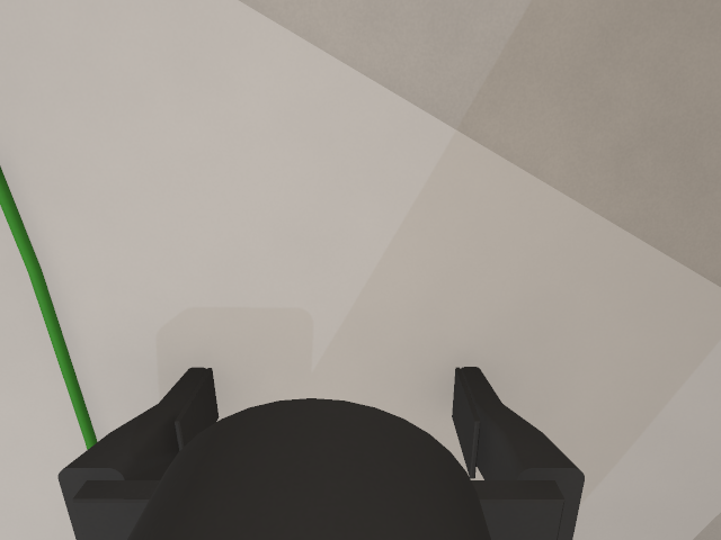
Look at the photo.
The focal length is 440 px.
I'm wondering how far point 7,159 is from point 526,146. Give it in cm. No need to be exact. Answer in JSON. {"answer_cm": 14}
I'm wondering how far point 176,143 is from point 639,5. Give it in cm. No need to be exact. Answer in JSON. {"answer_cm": 12}
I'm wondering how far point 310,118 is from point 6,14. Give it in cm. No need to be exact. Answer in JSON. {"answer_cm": 8}
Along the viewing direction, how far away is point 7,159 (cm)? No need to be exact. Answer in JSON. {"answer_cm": 12}
